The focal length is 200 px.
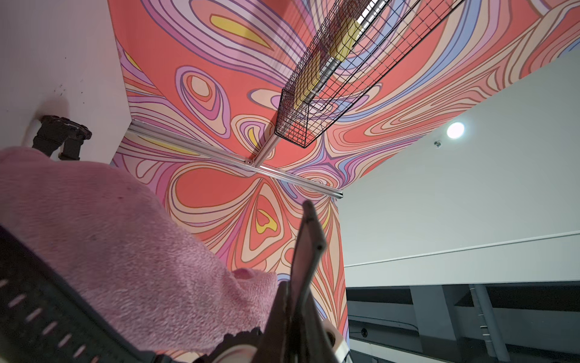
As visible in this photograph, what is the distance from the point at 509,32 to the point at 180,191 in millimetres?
983

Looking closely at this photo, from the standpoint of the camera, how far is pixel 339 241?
977 millimetres

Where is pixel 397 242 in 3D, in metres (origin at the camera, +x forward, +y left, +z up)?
(1.891, -0.988, -0.551)

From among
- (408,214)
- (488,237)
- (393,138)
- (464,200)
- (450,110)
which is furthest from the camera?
(408,214)

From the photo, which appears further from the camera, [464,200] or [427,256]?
[427,256]

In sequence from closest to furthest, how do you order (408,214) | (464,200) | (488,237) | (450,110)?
(450,110)
(488,237)
(464,200)
(408,214)

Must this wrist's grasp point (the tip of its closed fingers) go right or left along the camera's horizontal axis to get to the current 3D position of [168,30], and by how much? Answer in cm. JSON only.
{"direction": "left", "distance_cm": 28.1}

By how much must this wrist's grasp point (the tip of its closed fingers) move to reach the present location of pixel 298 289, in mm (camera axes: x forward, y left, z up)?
(-34, -2, 19)

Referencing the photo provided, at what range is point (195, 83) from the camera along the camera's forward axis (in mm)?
581

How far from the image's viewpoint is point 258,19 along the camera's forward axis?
0.443m

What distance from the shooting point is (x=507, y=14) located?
0.427 meters

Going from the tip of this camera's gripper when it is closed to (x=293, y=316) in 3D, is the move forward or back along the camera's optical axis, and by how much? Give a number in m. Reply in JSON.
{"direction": "back", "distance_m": 0.026}

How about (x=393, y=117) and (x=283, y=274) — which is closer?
(x=393, y=117)

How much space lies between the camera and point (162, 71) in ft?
1.799

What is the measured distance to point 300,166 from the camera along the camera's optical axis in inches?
36.09

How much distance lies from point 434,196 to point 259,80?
172.8 centimetres

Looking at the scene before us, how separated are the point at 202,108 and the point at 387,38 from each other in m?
0.547

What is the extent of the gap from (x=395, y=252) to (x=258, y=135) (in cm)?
177.7

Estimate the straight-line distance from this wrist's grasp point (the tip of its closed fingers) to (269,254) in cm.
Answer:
72.6

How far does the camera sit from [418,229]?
1.745m

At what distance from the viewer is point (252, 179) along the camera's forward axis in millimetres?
877

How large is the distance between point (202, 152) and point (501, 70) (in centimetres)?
95.3

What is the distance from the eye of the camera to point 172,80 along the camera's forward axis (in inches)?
22.41

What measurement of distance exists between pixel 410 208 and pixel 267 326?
6.765ft

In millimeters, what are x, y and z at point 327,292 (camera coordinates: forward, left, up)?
(835, -148, -439)

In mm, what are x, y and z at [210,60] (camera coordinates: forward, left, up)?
(522, 207, 286)

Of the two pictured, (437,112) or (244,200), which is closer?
(437,112)
